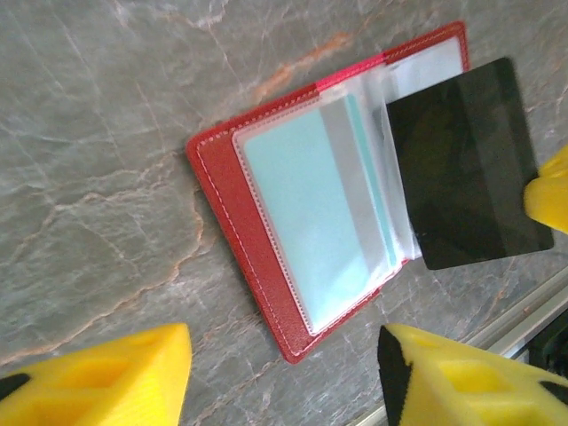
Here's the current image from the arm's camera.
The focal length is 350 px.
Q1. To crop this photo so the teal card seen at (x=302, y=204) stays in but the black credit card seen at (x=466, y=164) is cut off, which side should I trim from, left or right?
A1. right

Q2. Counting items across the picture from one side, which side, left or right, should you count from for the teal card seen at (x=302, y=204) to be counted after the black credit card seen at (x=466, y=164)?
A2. right

